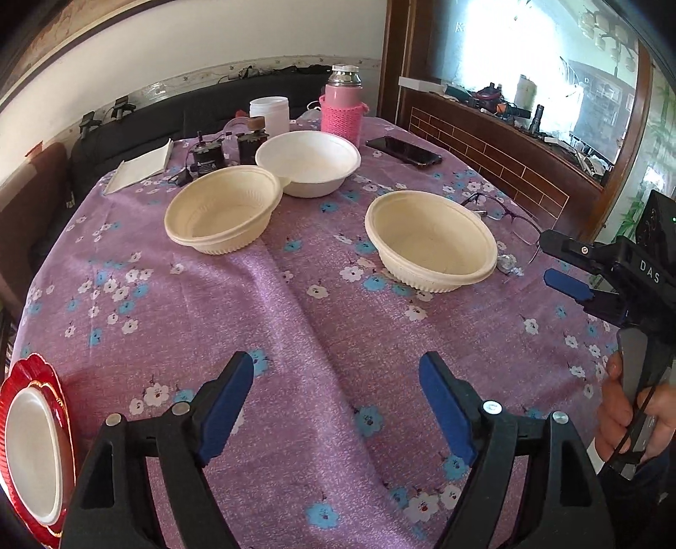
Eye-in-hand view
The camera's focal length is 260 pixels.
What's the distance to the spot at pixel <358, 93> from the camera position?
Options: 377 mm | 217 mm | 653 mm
377 mm

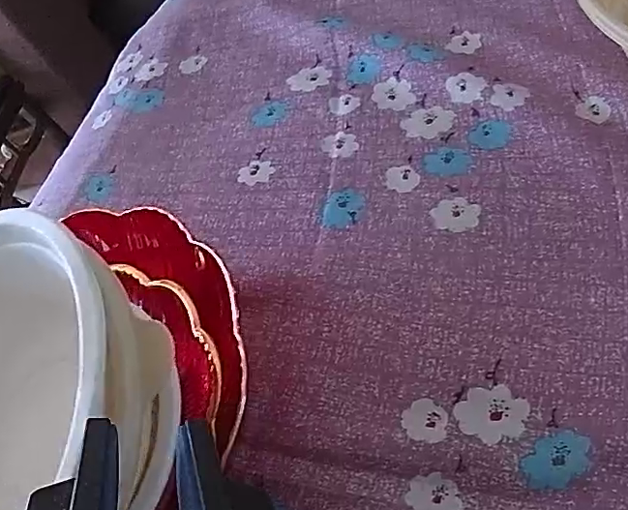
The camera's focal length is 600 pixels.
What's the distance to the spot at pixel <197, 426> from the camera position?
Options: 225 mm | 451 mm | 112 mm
112 mm

